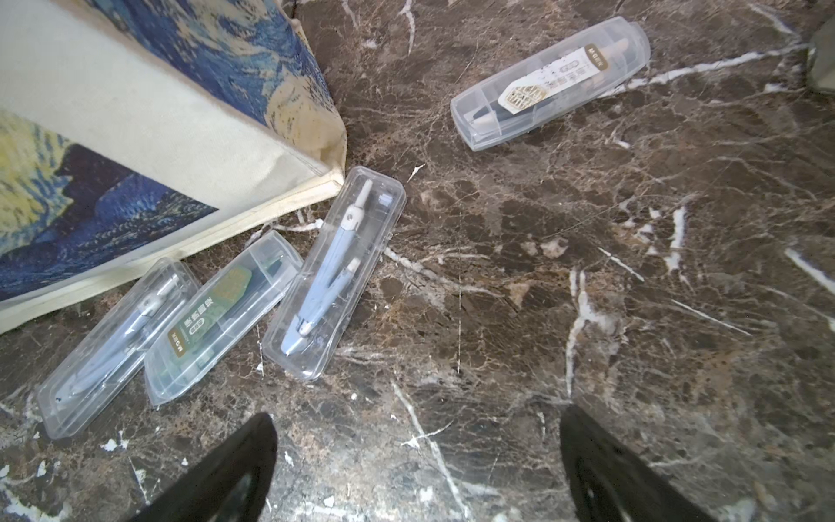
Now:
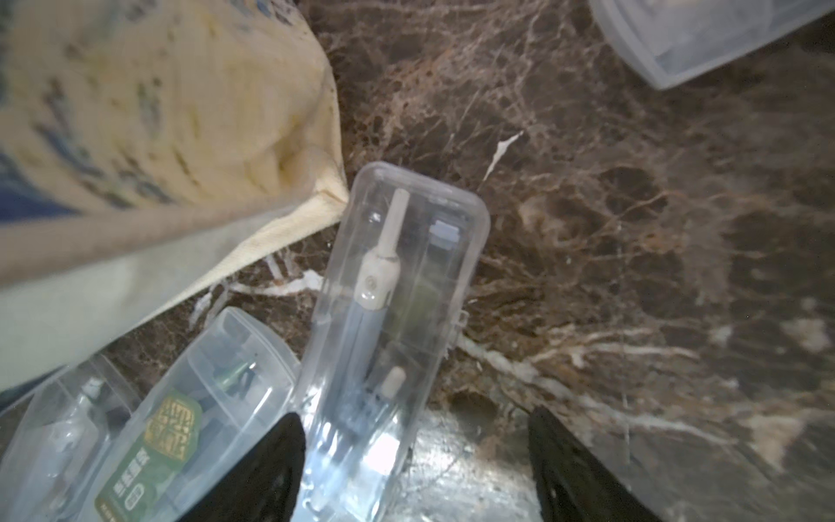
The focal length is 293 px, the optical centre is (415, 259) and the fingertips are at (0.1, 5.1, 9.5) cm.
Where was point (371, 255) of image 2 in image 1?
[352, 206]
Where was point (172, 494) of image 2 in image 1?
[220, 323]
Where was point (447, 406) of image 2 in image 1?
[378, 285]
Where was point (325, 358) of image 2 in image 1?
[320, 256]
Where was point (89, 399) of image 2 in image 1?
[173, 284]
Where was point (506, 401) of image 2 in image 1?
[407, 281]
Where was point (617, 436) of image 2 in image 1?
[455, 296]
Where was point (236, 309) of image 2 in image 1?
[277, 232]
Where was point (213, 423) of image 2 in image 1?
[256, 281]
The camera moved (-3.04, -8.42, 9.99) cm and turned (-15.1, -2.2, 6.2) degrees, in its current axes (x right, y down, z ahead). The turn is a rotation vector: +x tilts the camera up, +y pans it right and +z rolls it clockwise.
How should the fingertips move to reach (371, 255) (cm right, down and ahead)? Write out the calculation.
In image 1: (352, 206)
Lens distortion: small
Corrected for the turn = (352, 206) rotated by (15.1, 2.2, -6.2) degrees = (349, 129)
Disparity in y = 129 - 255 = -126 px
Pixels from centre = 129 - 259 = -130 px
Depth = (focal length · move down - pixels from centre · move ahead) / disparity = (293 · (-8.42) - (-130) · 9.99) / (-126) = (-2467.06 - (-1298.7)) / (-126) = -1168.36 / (-126) = 9.3 cm
Right of the camera = (x - centre x) · depth / focal length = (371 - 415) · 9.3 / 293 = -1.4 cm
Down from the camera = (y - centre y) · depth / focal length = (255 - 259) · 9.3 / 293 = -0.1 cm
From the fingertips = (right, down, depth) - fingertips = (-1.4, -0.1, 9.3) - (0.1, 5.1, 9.5) = (-1.5, -5.2, -0.2) cm
Would the fingertips close on that exact spot? no
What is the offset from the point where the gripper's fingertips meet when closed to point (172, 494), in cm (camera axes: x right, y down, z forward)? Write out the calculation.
In image 1: (220, 323)
Lens distortion: small
Corrected for the turn = (220, 323) rotated by (15.1, 2.2, -6.2) degrees = (245, 263)
Disparity in y = 263 - 494 = -231 px
Pixels from centre = 263 - 259 = 4 px
Depth = (focal length · move down - pixels from centre · move ahead) / disparity = (293 · (-8.42) - 4 · 9.99) / (-231) = (-2467.06 - 39.96) / (-231) = -2507.02 / (-231) = 10.9 cm
Right of the camera ≈ -9.1 cm
Down from the camera ≈ 8.2 cm
From the fingertips = (right, down, depth) - fingertips = (-9.1, 8.2, 10.9) - (0.1, 5.1, 9.5) = (-9.2, 3.1, 1.4) cm
Would the fingertips close on that exact spot? no
